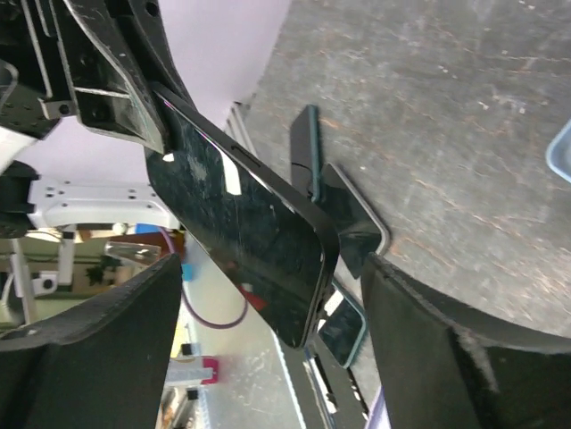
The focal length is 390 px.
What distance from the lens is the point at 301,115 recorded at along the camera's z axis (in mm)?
561

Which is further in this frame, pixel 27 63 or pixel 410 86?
pixel 410 86

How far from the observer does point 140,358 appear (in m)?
0.101

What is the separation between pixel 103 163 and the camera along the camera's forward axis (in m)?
0.836

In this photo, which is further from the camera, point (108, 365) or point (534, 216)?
point (534, 216)

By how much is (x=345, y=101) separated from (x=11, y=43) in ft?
1.141

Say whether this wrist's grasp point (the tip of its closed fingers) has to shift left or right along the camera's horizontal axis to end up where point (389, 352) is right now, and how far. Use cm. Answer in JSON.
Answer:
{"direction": "right", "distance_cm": 3.6}

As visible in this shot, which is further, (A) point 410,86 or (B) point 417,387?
(A) point 410,86

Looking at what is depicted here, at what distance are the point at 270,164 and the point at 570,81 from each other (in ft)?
1.468

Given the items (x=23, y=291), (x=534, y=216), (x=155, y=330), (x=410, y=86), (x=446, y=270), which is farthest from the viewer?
(x=23, y=291)

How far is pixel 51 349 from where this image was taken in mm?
62

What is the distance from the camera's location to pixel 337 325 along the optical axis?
44.3cm

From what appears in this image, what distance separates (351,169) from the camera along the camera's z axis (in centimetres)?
46.3

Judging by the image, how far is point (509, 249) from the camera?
289mm

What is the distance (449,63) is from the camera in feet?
1.161

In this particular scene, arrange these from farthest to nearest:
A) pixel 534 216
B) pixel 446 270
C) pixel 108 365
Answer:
pixel 446 270, pixel 534 216, pixel 108 365

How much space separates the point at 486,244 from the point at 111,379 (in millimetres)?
296

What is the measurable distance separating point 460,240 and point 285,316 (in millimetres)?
228

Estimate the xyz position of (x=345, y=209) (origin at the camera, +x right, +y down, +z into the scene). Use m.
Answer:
(0.070, -0.006, 0.451)

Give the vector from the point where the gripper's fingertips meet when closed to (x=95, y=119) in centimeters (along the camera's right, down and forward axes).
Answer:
(-10.6, -7.3, 7.3)

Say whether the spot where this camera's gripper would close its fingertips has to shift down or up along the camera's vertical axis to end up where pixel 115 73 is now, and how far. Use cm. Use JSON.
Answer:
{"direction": "up", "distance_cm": 9.3}

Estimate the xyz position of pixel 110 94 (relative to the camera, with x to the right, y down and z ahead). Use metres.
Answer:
(-0.099, -0.068, 0.215)

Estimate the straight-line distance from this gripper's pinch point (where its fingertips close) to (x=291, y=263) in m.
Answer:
0.014

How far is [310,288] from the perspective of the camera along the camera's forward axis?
0.439ft

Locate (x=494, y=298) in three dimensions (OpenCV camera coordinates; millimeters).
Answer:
(158, 63, 295)

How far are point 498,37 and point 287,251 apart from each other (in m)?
0.291

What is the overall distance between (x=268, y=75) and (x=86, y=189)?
1.216ft
